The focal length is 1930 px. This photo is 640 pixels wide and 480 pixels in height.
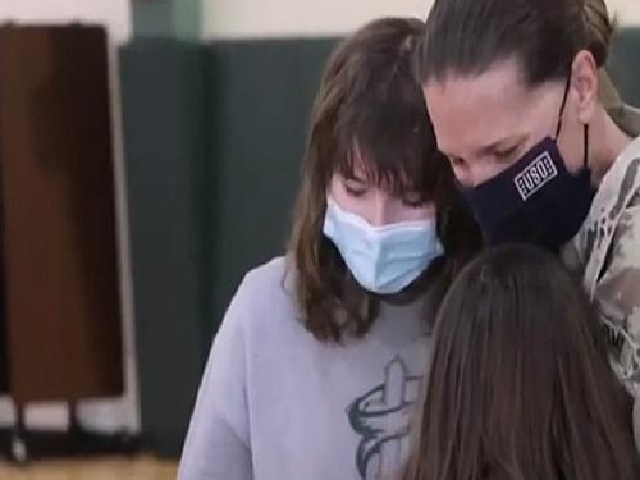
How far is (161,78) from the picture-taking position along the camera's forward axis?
9.27m

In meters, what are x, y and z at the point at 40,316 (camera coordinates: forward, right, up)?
(9.29, -1.34, -0.37)

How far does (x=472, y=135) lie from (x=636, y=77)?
254 inches

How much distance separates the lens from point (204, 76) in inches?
369

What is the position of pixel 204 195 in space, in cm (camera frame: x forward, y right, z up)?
(936, -56, 22)

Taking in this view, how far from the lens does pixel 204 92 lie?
9372 millimetres

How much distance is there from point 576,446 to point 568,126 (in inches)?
12.0

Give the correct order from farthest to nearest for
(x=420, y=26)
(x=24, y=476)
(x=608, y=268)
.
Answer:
1. (x=24, y=476)
2. (x=420, y=26)
3. (x=608, y=268)

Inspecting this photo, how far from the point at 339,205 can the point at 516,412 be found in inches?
18.8

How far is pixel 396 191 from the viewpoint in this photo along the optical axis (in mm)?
2054

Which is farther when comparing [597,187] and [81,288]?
[81,288]

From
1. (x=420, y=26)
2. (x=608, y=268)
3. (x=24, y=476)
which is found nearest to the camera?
(x=608, y=268)

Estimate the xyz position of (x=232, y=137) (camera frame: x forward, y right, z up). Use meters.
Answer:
(9.30, -0.42, 0.49)

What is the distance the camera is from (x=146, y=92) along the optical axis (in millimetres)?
9328

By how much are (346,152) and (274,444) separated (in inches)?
13.2

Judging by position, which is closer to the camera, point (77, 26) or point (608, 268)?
point (608, 268)

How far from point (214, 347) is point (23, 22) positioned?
301 inches

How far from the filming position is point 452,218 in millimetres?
2072

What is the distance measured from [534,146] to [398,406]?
1.54 feet

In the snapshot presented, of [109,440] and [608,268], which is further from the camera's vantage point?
[109,440]

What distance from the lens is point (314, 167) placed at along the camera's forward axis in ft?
6.99

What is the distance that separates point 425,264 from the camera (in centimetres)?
210

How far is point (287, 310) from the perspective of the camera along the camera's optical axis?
7.14 ft
